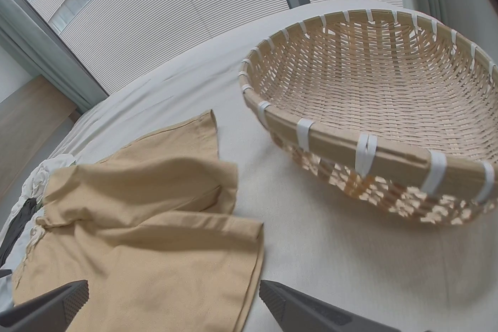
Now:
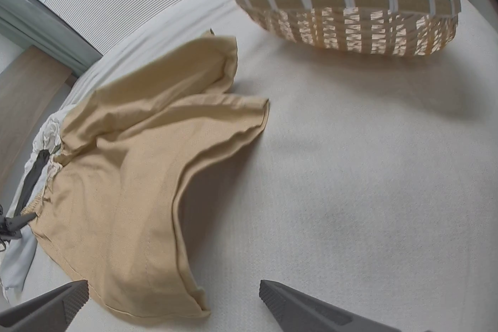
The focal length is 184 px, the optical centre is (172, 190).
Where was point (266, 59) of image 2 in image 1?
[273, 182]
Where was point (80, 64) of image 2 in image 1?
[85, 102]
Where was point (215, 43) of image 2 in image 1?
[210, 171]
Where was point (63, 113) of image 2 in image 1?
[54, 165]
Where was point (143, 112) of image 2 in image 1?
[120, 222]
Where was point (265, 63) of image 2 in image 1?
[272, 188]
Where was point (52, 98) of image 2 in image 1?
[53, 132]
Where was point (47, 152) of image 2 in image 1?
[34, 202]
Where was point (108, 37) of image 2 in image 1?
[114, 79]
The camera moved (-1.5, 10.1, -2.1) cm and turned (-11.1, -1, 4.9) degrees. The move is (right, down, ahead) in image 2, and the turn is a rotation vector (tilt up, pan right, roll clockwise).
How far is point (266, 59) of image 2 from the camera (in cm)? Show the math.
Match in image 1: (273, 182)
Lens distortion: too large to triangulate
Depth by eye ≈ 16.4 cm
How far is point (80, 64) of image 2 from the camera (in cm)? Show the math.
Match in image 1: (85, 102)
Lens distortion: too large to triangulate
Depth by eye ≈ 110.3 cm
